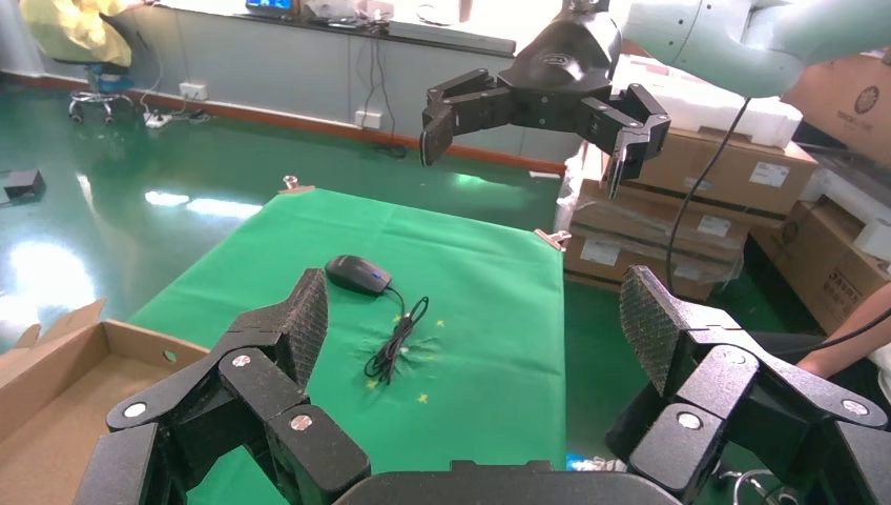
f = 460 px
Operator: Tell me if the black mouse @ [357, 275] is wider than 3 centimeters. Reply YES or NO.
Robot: YES
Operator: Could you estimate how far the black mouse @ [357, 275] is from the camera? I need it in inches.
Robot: 26.7 inches
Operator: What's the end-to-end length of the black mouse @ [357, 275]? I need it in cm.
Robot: 9.7 centimeters
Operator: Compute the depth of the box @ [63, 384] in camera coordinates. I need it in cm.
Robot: 49.7 centimeters
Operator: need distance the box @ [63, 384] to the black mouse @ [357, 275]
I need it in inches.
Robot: 14.2 inches
